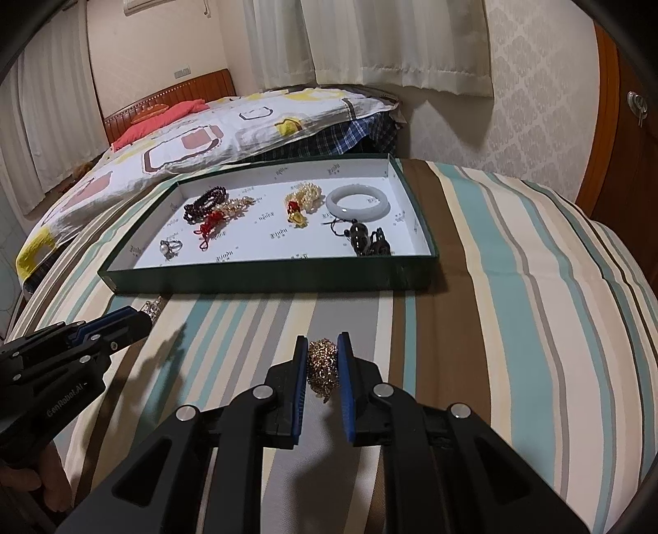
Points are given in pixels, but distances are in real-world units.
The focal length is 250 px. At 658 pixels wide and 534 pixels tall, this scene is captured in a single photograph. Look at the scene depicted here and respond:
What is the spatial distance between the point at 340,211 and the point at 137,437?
27.0 cm

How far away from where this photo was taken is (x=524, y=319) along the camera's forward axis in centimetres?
14.9

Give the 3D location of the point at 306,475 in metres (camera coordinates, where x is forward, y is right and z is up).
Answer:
(0.106, -0.007, -0.103)

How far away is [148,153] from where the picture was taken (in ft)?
1.927

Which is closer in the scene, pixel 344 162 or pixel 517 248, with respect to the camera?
pixel 517 248

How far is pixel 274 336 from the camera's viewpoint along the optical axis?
0.170 m

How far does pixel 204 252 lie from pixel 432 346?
0.755 feet

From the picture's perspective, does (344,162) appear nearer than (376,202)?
No

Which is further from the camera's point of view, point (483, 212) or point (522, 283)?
point (483, 212)

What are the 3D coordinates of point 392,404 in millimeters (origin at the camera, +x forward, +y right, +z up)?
(67, 22, -37)

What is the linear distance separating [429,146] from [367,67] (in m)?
0.377

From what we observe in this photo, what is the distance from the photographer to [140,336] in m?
0.136

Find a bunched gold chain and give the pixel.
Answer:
(323, 366)

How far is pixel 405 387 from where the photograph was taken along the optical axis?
5.27 inches

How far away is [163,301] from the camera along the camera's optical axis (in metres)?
0.203

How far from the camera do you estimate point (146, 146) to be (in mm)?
687

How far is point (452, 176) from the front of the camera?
318mm
